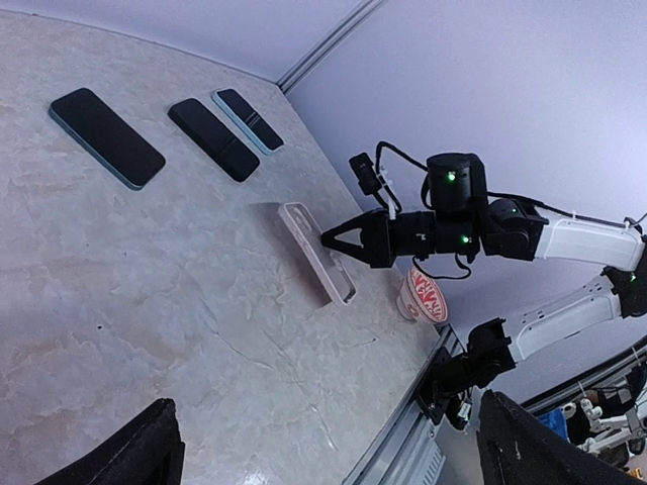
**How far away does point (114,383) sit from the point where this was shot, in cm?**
~21.8 cm.

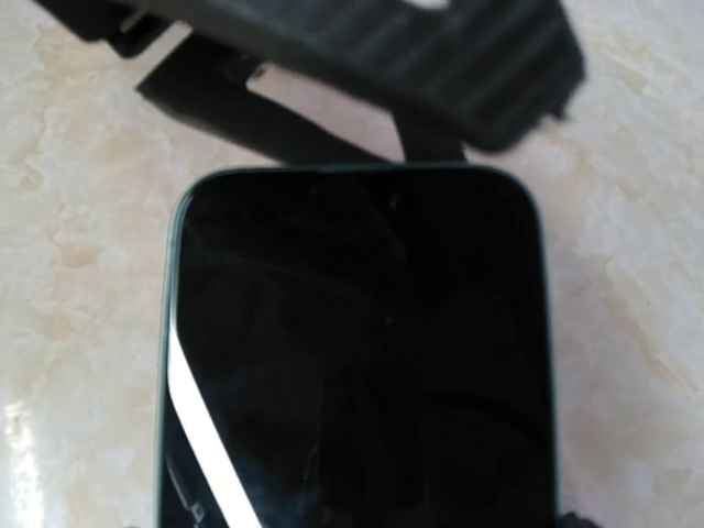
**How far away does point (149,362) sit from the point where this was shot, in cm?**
~21.7 cm.

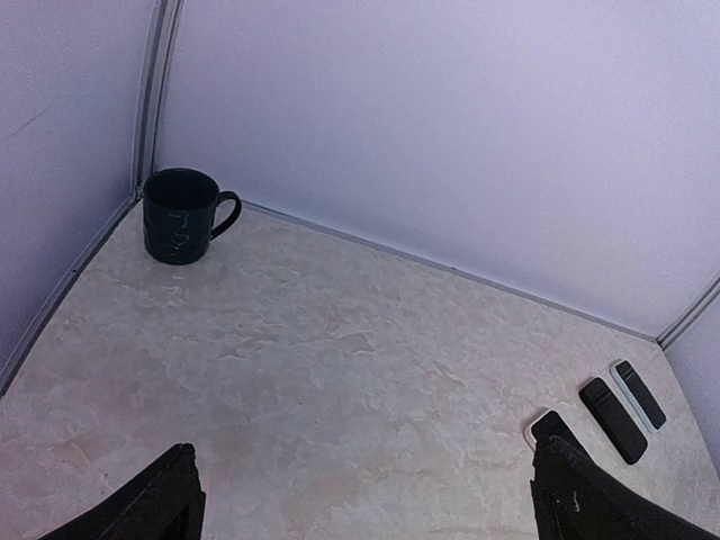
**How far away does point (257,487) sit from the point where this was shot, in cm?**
~29.3 cm.

